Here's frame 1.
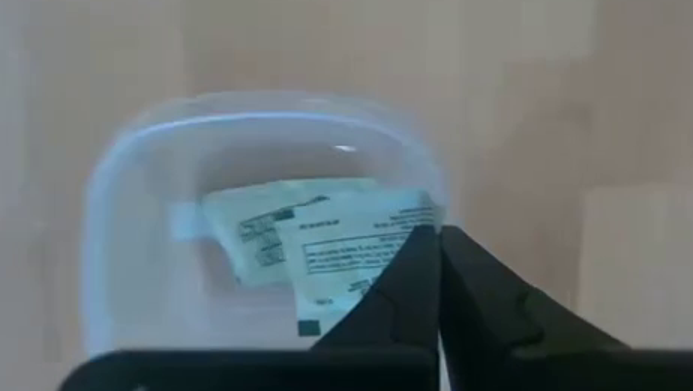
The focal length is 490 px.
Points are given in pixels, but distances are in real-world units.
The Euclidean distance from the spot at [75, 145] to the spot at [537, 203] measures 156 mm.
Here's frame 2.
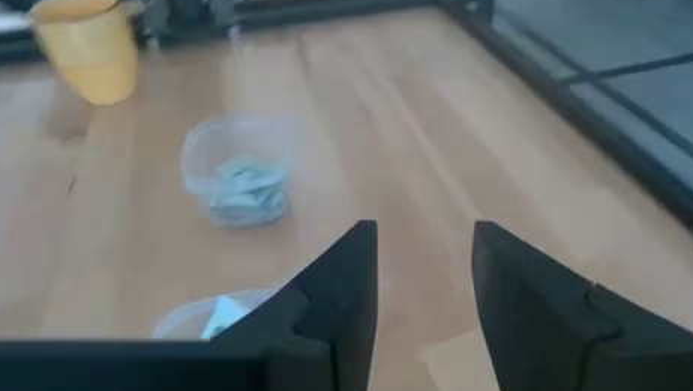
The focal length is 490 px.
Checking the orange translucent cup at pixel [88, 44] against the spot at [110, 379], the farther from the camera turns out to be the orange translucent cup at pixel [88, 44].
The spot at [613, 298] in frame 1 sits 185 mm from the camera.
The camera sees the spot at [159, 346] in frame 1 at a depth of 170 mm.
